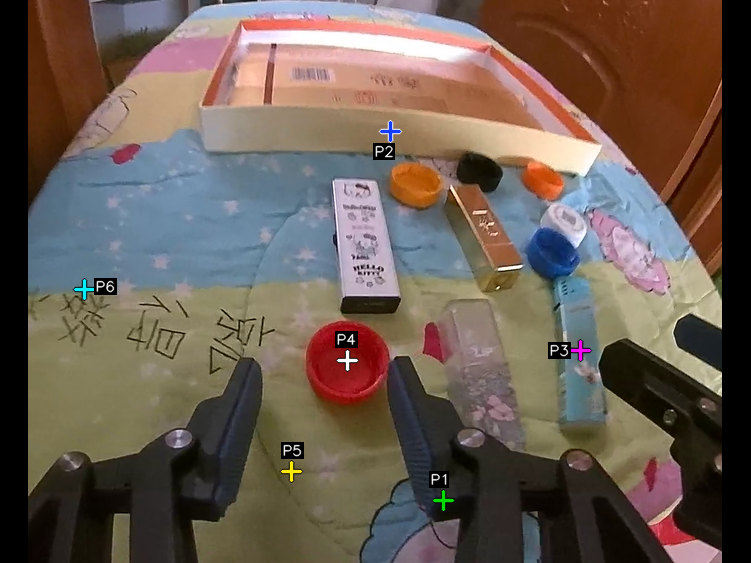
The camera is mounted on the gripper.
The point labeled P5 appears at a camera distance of 0.114 m.
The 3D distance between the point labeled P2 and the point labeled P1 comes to 0.206 m.
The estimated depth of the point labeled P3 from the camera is 0.154 m.
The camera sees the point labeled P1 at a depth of 0.066 m.
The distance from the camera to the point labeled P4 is 0.141 m.
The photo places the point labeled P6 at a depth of 0.133 m.
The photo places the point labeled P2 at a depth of 0.220 m.
